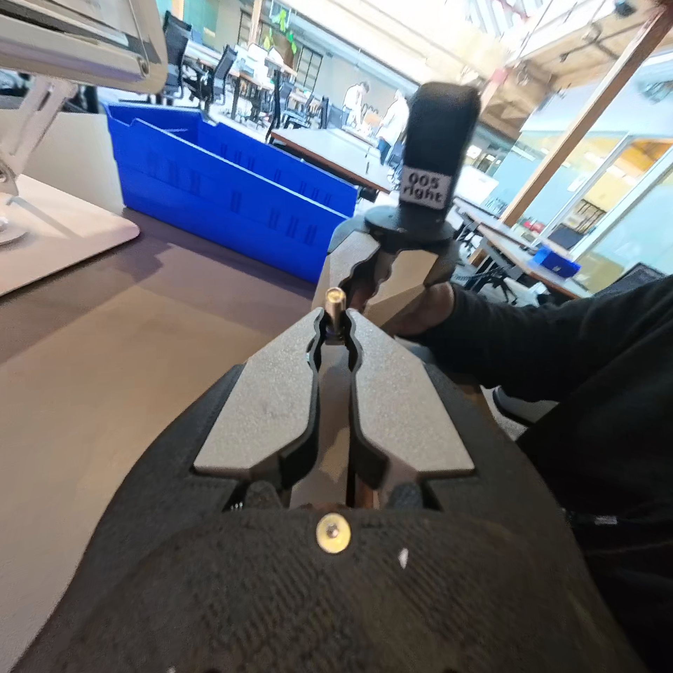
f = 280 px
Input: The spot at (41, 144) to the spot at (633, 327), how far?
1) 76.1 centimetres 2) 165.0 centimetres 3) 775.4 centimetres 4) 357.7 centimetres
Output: 1
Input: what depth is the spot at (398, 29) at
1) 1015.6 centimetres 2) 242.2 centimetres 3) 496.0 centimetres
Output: 3
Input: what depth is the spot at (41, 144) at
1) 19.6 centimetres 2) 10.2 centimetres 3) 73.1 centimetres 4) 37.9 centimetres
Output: 4
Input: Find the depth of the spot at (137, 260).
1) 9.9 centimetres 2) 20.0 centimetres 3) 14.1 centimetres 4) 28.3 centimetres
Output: 4
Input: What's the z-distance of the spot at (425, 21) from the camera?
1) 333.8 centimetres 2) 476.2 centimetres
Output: 2
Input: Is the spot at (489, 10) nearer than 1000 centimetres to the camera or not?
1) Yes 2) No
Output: 1
